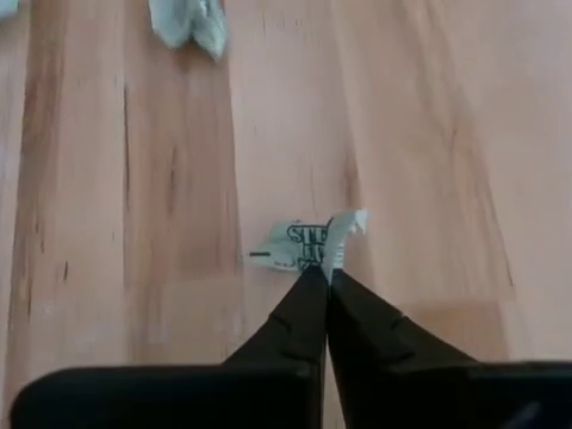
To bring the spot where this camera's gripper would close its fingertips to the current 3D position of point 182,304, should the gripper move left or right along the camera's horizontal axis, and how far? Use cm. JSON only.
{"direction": "left", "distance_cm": 4.9}

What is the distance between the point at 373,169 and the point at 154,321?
0.10 meters

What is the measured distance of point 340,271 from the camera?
0.10 metres

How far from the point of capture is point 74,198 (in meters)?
0.15

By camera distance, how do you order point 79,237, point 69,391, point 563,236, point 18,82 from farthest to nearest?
point 18,82 → point 79,237 → point 563,236 → point 69,391

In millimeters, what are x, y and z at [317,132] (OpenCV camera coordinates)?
(12, -31, 146)

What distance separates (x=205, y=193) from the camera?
0.14 metres

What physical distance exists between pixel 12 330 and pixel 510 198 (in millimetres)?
184

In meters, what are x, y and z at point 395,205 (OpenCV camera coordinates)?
(0.038, -0.003, 0.135)

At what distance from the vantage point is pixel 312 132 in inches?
5.75

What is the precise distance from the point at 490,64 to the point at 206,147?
0.370ft

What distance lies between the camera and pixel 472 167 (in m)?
0.14

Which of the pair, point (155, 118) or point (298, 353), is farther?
point (155, 118)

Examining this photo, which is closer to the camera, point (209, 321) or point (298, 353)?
point (298, 353)

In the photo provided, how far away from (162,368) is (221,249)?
10.5 cm

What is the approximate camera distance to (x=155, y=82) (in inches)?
6.33

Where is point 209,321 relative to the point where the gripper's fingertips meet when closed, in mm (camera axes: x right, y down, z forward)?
(-39, 18, 25)

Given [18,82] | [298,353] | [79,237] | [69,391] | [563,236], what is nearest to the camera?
[69,391]

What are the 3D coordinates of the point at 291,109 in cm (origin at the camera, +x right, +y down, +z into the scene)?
(0.2, -4.1, 15.0)

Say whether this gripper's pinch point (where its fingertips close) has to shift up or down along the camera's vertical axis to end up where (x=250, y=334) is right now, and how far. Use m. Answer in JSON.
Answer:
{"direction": "down", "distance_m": 0.022}

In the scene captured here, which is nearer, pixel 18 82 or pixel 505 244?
pixel 505 244

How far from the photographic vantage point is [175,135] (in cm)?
15.3

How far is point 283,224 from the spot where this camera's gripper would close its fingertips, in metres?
0.04

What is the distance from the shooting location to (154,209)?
146mm

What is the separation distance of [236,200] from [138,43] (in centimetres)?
8.6

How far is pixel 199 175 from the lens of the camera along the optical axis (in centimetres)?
14.8

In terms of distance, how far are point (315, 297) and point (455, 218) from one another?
72mm
